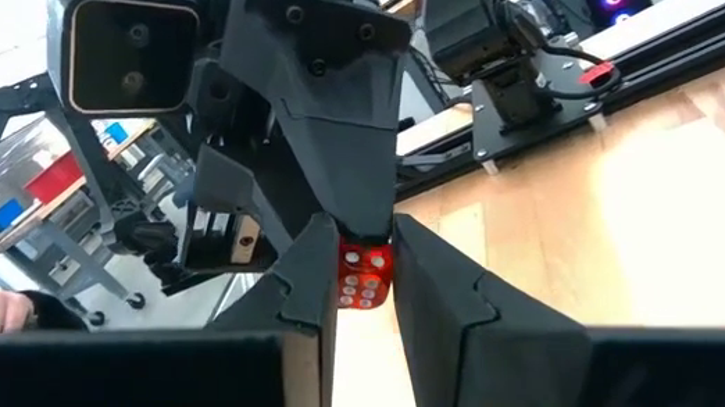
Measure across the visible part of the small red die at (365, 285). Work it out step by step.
Actual size ≈ 1.5 cm
Edge pixels: (365, 245), (365, 309)
Apparent size = 309 − 245 = 64 px
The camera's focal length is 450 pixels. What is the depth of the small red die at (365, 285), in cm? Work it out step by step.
Distance = focal length × actual size / apparent size = 450 × 1.5 / 64 = 10.5 cm
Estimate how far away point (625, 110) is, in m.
0.41
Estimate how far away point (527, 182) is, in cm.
42.4
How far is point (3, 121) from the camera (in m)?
0.62
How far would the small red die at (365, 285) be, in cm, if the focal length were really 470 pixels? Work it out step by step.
Distance = focal length × actual size / apparent size = 470 × 1.5 / 64 = 11.0 cm
